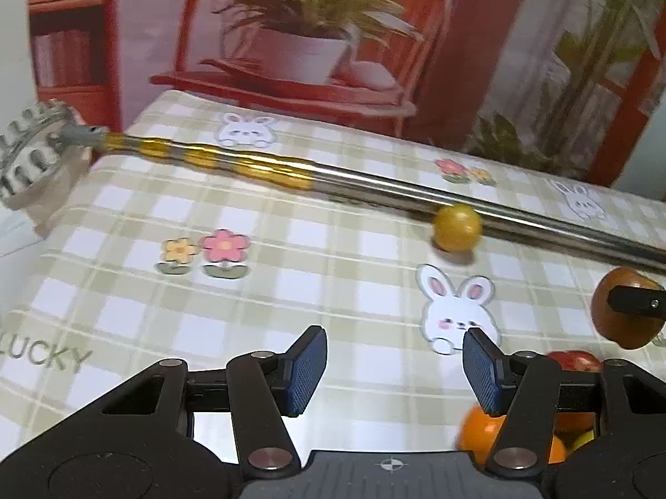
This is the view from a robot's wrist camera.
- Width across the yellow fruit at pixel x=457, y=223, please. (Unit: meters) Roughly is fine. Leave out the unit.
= 0.04
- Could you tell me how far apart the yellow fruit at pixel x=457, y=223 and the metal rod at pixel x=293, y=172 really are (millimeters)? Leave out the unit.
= 162
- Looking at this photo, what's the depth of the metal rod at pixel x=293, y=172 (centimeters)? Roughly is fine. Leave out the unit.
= 39
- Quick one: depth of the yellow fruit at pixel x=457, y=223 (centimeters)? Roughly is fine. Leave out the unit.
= 37
